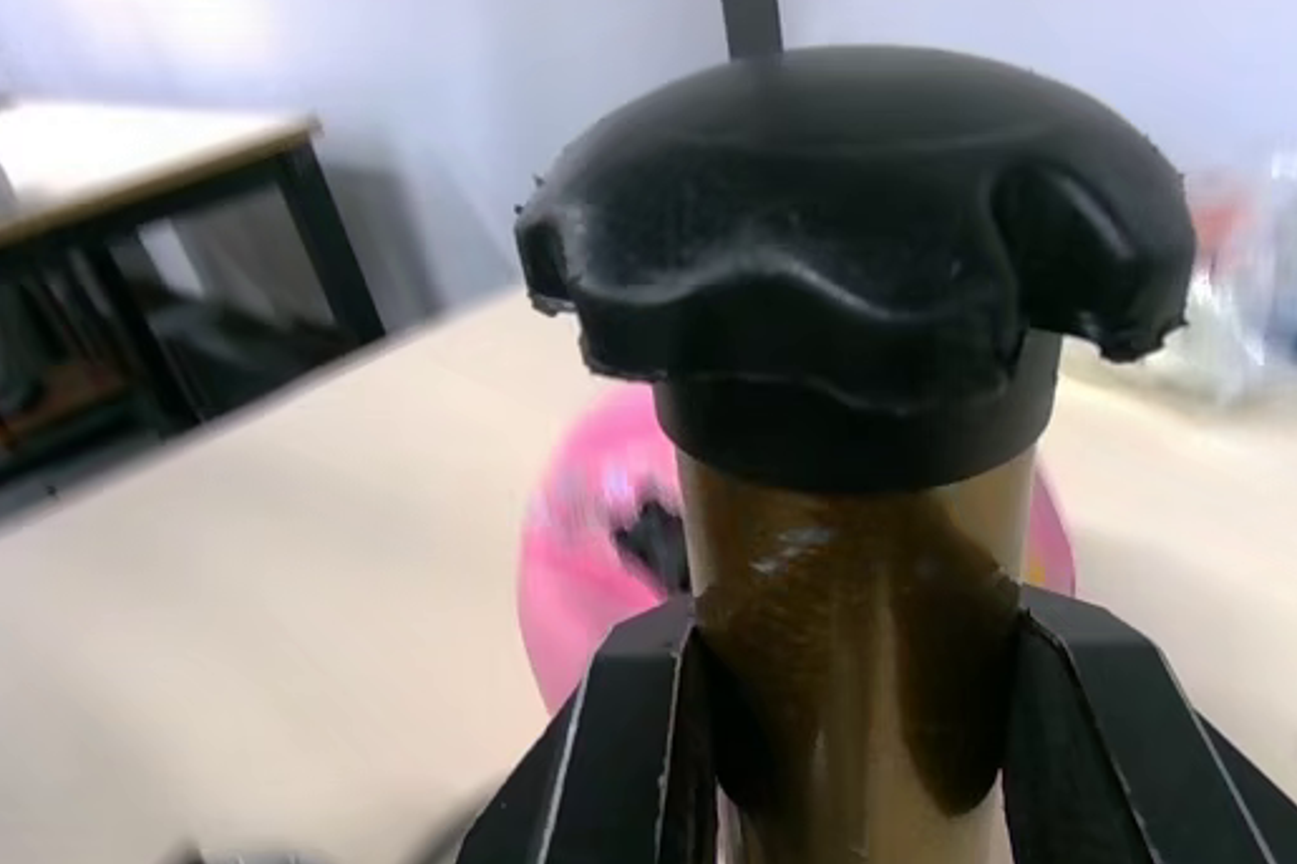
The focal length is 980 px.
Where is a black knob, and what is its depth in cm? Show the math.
Location: (857, 212)
Edge pixels: (525, 269), (1192, 269)
Size in the image = 1192 − 525 = 667 px
Physical size ≈ 4.4 cm
Depth = focal length × physical size ÷ size in the image = 980 × 4.4 ÷ 667 = 6.5 cm
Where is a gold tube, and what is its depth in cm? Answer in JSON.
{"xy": [857, 696], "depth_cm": 7.9}
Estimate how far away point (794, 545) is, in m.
0.072
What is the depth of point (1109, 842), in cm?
6.5
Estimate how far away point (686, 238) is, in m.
0.061
